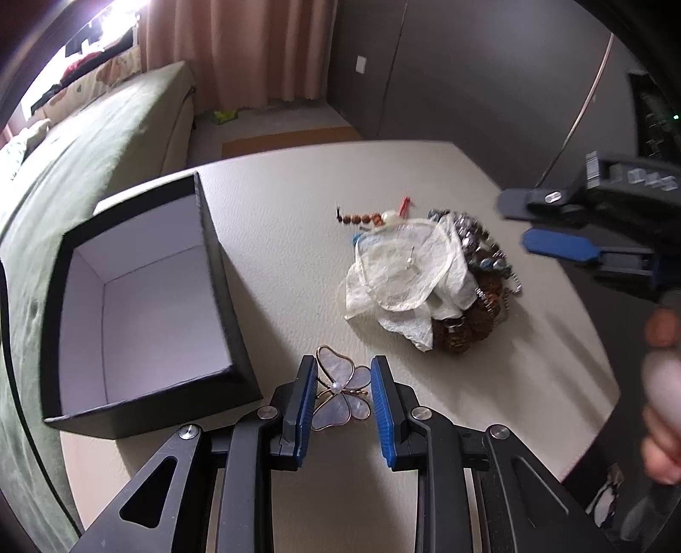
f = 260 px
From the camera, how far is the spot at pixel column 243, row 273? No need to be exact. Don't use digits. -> Fifteen centimetres.
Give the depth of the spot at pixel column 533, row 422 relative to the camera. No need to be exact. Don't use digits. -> Twelve centimetres.
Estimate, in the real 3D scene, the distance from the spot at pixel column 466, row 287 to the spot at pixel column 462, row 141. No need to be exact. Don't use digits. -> Seventy centimetres.
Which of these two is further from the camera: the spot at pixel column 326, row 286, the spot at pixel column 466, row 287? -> The spot at pixel column 326, row 286.
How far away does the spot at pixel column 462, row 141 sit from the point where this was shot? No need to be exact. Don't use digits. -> Sixty centimetres.
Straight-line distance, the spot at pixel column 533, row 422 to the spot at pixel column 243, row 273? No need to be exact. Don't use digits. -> Twenty-one centimetres.
